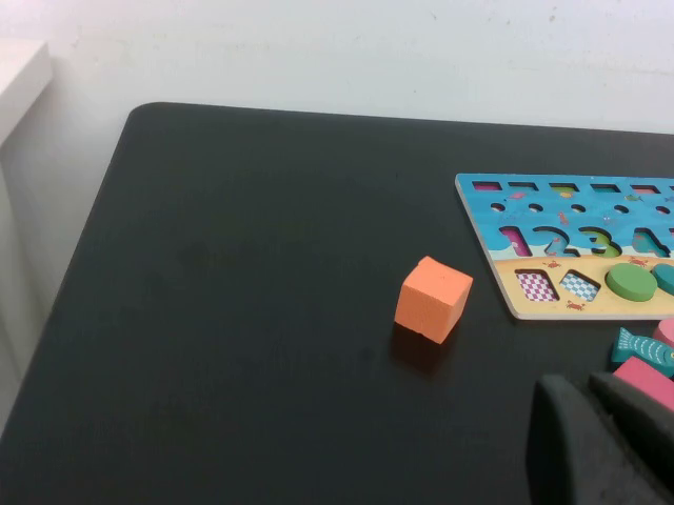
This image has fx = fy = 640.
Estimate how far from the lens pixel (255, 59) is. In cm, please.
63.5cm.
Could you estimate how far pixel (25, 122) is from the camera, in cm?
66.4cm.
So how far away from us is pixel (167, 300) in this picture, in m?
0.402m.
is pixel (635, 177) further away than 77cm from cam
No.
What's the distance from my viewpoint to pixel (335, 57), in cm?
64.0cm.
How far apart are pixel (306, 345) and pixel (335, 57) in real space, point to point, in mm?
362mm.
